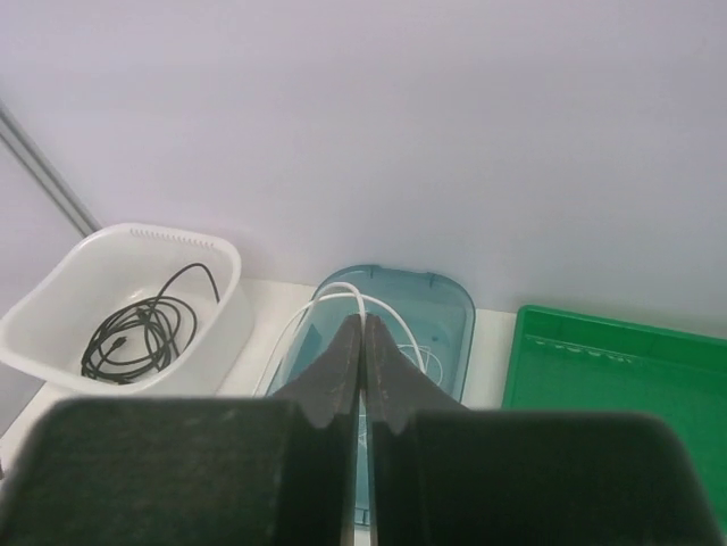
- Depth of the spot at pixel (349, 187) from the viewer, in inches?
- 24.9 inches
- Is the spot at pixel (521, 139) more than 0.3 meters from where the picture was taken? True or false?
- True
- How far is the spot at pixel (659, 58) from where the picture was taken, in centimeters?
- 41.5 centimeters
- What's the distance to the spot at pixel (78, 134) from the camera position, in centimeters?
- 69.6 centimeters
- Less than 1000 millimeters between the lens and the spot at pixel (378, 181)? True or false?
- True
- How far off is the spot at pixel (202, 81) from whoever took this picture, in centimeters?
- 56.3 centimeters
